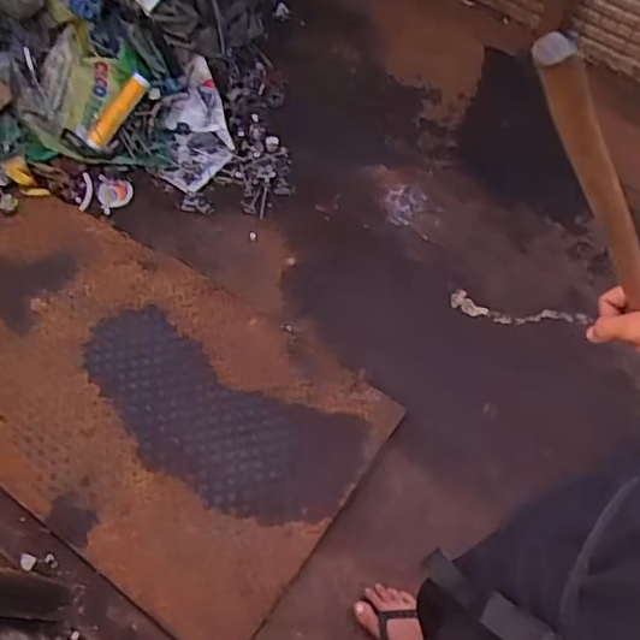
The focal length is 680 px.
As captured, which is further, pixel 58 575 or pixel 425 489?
pixel 425 489

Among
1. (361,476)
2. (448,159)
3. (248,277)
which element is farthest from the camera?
(448,159)

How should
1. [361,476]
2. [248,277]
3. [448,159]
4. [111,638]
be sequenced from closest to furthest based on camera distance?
[111,638] → [361,476] → [248,277] → [448,159]

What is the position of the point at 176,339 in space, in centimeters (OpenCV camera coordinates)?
(-30.0, 4.1, 141.1)

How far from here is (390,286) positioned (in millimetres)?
1541

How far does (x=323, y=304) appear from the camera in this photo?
1.492m

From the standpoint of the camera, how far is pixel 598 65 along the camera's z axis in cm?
175.1

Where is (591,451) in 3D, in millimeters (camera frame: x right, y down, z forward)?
(568, 276, 1415)

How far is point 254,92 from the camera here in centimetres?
159.5

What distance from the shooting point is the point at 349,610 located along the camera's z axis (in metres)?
1.244

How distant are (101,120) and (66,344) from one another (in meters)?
0.487

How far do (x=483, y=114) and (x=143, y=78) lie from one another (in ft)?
2.633

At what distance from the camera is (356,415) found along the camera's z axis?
138.2 cm

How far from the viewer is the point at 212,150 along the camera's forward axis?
1563mm

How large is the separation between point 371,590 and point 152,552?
1.352 ft

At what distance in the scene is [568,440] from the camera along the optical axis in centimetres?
143.4

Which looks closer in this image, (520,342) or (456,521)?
(456,521)

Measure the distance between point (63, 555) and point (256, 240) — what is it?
0.750 m

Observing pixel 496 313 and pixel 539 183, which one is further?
pixel 539 183

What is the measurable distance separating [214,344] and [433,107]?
2.695 feet

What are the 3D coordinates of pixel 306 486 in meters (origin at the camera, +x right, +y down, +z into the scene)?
(-0.027, 0.326, 1.321)

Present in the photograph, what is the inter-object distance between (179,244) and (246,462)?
19.73 inches

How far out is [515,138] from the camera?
1.684 meters
